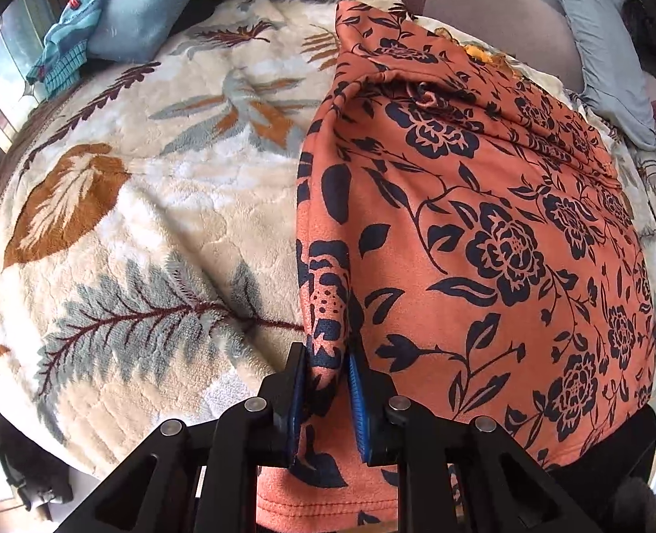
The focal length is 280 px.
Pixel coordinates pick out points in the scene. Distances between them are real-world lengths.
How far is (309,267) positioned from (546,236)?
0.656 feet

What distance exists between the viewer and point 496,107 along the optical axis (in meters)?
0.237

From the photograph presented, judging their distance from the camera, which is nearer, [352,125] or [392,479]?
[392,479]

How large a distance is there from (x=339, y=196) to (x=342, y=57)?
21.0 cm

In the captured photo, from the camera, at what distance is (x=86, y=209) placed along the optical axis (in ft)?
0.512

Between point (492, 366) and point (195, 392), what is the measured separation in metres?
0.171

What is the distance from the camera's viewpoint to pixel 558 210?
19.8cm

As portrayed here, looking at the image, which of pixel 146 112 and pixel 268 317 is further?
pixel 146 112

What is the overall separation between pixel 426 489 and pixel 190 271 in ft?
0.469

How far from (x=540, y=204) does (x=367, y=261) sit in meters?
0.184

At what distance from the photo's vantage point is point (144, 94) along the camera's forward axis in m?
0.222

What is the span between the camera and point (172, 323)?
0.141 m

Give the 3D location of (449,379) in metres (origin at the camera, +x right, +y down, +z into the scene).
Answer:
(0.067, 0.062, 0.140)

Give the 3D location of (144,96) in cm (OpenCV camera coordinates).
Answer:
(-19.4, -18.4, 21.9)

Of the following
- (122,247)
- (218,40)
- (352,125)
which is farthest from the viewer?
(218,40)

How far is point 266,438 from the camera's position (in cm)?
6.6

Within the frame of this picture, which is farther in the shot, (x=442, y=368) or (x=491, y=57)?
(x=491, y=57)

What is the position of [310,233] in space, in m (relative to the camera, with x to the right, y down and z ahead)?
(-0.008, -0.015, 0.132)

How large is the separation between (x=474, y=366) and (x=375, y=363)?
0.061 m

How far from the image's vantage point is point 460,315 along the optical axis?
6.03 inches

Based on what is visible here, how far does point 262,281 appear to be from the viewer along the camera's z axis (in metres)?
0.155

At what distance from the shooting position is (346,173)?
14.8 cm

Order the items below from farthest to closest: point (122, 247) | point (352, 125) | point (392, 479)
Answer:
point (352, 125) > point (122, 247) > point (392, 479)
